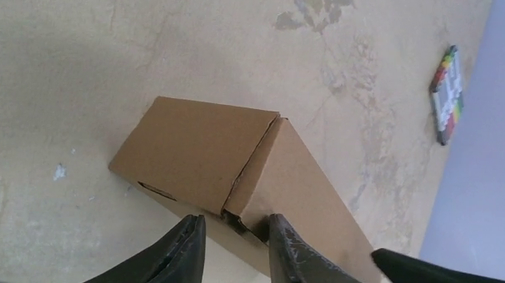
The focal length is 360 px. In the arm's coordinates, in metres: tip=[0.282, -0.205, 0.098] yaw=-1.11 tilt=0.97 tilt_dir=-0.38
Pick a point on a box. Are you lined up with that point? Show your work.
Box: at (218, 160)
Going straight down, the gripper lands at: (235, 222)
Gap right in the image ≈ 0.003 m
Gap up in the image ≈ 0.024 m
Image right, in the arm's axes = (cos(yaw), sin(yaw)) = (cos(-1.11), sin(-1.11)) = (0.445, -0.896)
Image up, in the arm's axes = (-sin(yaw), cos(yaw)) = (0.896, 0.445)
Move = gap right · image right + gap up · image up = 0.003 · (0.445, -0.896) + 0.024 · (0.896, 0.445) = (0.023, 0.008) m
Target = tip + move = (0.282, -0.205) + (0.023, 0.008) = (0.305, -0.197) m
Length of the move = √(0.023² + 0.008²) = 0.024 m
Lined up (within 0.02 m)? 0.024 ≥ 0.02, so no
